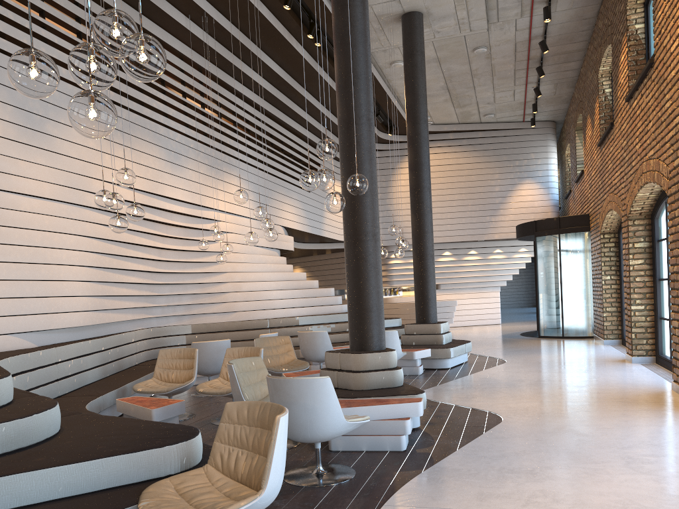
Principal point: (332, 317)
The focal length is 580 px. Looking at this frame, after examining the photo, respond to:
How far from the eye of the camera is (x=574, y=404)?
20.2 ft

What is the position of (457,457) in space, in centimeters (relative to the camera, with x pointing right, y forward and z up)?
(95, 447, -107)

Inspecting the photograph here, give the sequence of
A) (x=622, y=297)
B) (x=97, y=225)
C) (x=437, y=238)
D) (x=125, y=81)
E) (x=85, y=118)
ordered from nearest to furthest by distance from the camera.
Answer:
(x=85, y=118)
(x=97, y=225)
(x=125, y=81)
(x=622, y=297)
(x=437, y=238)

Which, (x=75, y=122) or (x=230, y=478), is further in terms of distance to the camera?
(x=230, y=478)

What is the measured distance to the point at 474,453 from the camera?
179 inches

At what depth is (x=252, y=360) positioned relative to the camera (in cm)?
544

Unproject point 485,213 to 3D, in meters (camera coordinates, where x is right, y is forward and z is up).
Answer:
(4.62, 17.75, 3.16)

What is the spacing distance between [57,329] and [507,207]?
1431 centimetres

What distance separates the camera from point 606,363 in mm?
9055

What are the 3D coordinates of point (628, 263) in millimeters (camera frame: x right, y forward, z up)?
(4494, 8869, 824)

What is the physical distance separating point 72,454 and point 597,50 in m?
11.7

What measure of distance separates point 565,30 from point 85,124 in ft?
38.5

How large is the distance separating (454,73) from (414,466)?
11.3m

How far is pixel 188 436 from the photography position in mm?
3289

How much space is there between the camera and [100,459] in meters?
2.93

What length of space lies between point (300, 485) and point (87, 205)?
4790mm

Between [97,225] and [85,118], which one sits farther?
[97,225]

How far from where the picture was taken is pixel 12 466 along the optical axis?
284cm

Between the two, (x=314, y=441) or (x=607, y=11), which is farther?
(x=607, y=11)

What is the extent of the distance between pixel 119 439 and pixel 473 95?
1397 centimetres

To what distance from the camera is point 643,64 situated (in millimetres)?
8331

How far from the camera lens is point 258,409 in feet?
10.0

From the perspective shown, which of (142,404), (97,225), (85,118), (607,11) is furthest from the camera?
(607,11)
